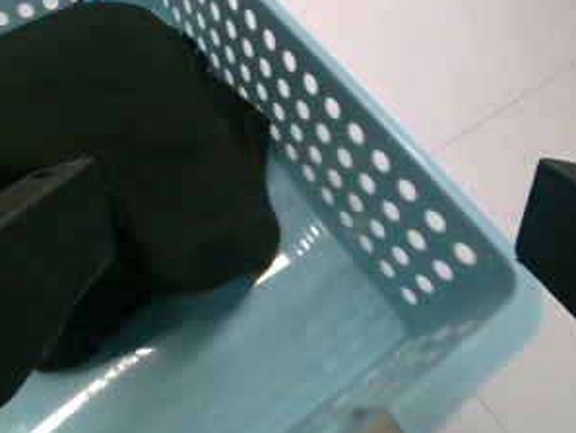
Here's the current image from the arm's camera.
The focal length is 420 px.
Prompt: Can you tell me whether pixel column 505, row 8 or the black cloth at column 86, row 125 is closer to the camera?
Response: the black cloth at column 86, row 125

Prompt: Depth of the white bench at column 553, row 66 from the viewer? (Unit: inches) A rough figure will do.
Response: 12 inches

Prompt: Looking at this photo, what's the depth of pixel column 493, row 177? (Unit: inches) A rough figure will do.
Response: 10 inches

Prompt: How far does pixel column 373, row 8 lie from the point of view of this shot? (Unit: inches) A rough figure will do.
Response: 12 inches

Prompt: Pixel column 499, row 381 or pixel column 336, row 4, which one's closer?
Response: pixel column 499, row 381

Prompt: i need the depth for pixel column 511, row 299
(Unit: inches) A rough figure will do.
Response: 5 inches

